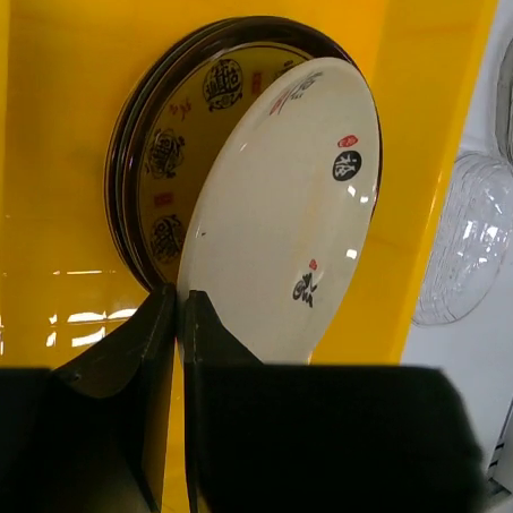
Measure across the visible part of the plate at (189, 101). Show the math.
Real span ≈ 12.2 cm
Edge pixels: (113, 238), (283, 19)
Span in the image = √((283 - 113)² + (238 - 19)²) = 277 px
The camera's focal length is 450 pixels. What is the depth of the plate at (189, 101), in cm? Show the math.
Distance = focal length · real span / span in the image = 450 · 12.2 / 277 = 19.8 cm
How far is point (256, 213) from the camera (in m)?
0.190
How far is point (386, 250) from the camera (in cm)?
27.4
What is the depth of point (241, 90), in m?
0.207
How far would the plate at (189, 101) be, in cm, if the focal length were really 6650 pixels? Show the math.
Distance = focal length · real span / span in the image = 6650 · 12.2 / 277 = 292.9 cm
